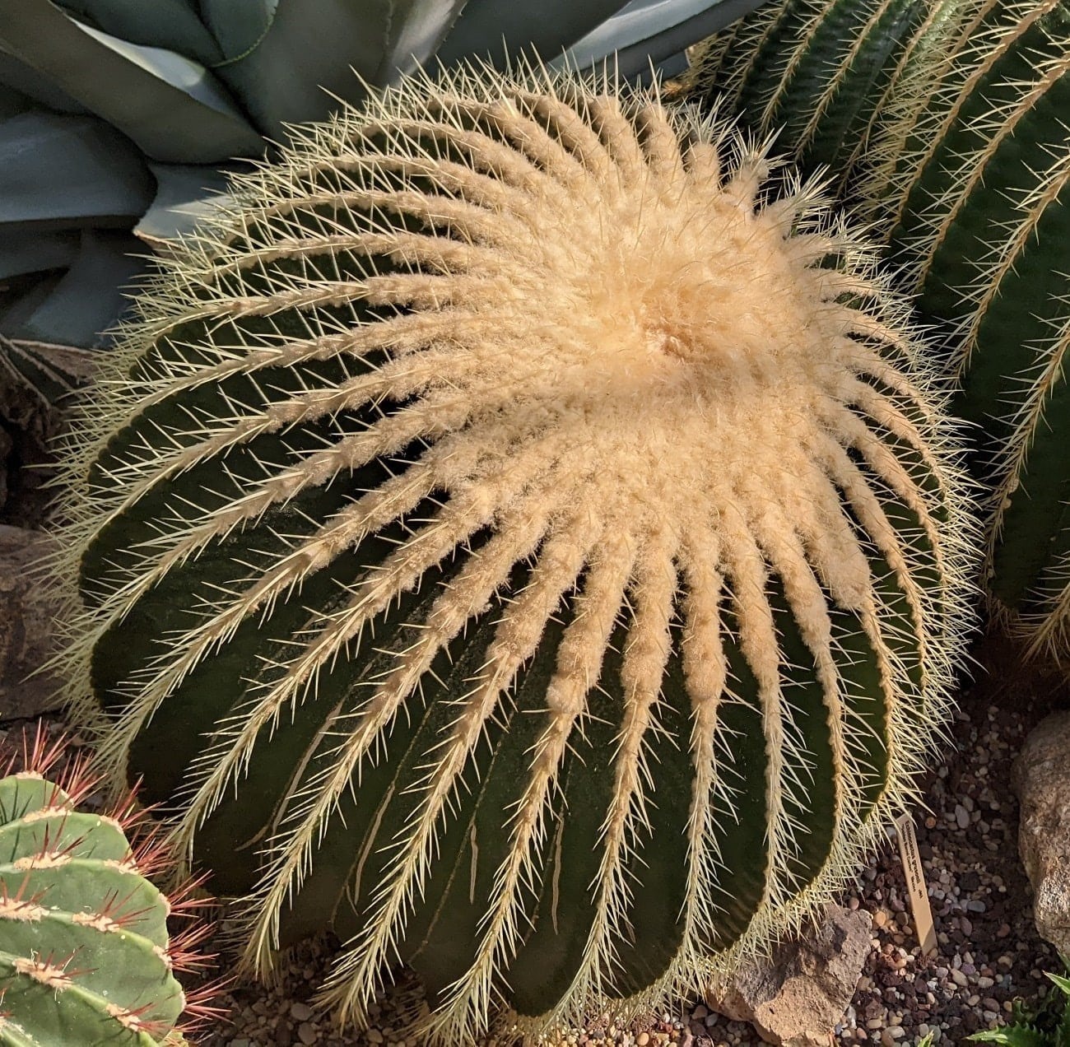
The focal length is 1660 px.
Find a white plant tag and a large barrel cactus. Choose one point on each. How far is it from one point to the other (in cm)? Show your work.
White plant tag: pixel (916, 882), depth ≈ 123.0 cm
Large barrel cactus: pixel (519, 551), depth ≈ 92.5 cm
Offset across the image ≈ 38.5 cm
Depth offset = 123.0 − 92.5 = 30.5 cm
Total distance = √(offset across the image² + depth offset²) = √(38.5² + 30.5²) = 49.1 cm
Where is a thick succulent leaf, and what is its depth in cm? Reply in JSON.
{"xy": [182, 202], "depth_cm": 121.3}
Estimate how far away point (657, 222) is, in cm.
101.7
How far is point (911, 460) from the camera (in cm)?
105.5
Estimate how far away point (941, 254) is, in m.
1.20
